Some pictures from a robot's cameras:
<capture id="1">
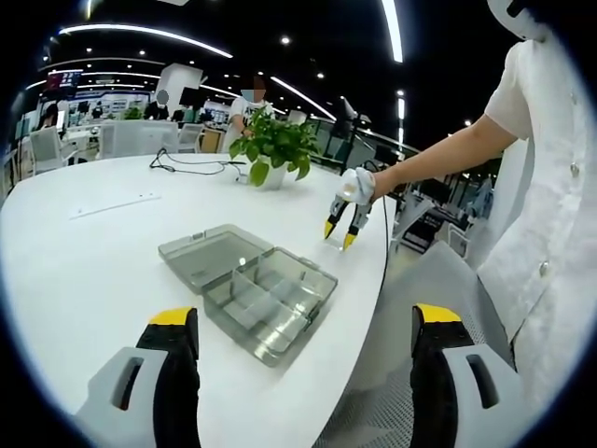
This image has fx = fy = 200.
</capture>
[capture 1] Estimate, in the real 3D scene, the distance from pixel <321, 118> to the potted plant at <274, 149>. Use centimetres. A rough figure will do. 501 cm
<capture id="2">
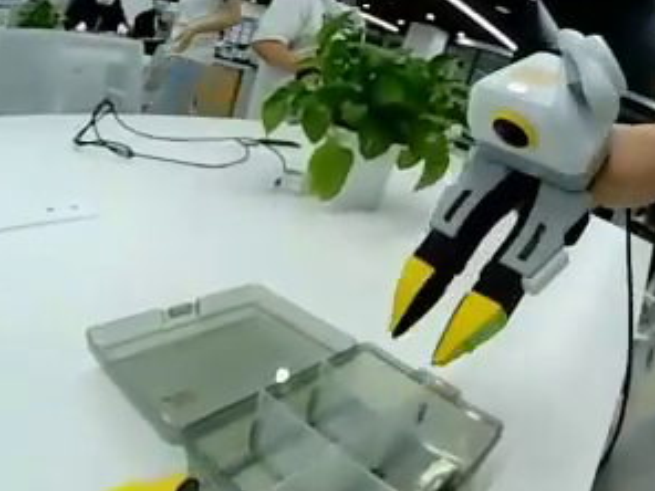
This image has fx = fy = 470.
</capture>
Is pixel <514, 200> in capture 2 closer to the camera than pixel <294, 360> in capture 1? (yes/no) No
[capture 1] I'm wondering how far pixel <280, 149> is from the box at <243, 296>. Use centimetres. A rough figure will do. 55 cm
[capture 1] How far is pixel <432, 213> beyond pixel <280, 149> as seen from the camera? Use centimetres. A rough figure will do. 168 cm
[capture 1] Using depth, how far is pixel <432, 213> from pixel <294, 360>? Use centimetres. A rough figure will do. 285 cm
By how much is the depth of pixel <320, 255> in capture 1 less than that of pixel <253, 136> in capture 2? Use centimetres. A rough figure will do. 74 cm
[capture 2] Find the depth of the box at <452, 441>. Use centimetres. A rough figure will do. 28 cm
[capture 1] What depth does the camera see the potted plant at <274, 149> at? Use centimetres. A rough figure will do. 66 cm
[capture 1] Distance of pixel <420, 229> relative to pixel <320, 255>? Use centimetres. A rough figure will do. 268 cm
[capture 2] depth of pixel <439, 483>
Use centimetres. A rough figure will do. 26 cm
